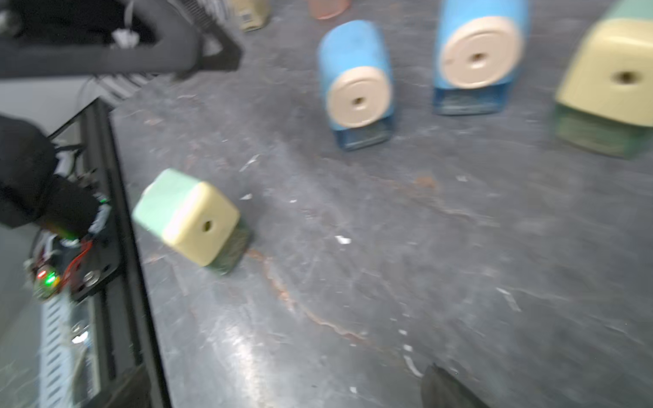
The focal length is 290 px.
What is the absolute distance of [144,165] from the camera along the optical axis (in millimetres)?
376

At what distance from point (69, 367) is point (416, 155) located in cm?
38.3

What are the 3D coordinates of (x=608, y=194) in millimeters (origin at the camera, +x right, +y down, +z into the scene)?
(184, -5, 221)

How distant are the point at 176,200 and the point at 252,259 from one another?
0.086 meters

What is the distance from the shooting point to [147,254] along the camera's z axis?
0.296 meters

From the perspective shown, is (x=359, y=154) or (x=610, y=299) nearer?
(x=610, y=299)

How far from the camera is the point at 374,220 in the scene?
0.823 ft

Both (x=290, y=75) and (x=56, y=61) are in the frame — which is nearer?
(x=56, y=61)

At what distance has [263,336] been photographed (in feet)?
0.731

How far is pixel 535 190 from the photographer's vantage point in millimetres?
233

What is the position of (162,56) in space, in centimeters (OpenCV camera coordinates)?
(-6.6, -5.5, 10.9)

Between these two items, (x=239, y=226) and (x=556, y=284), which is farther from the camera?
(x=239, y=226)

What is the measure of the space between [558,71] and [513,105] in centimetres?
4.6

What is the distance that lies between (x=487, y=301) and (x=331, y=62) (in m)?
0.196

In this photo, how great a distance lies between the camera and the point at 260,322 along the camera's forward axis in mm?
229

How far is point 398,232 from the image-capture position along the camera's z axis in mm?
241

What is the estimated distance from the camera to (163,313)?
25.4cm

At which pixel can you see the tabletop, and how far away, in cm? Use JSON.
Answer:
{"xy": [250, 363], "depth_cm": 21.5}
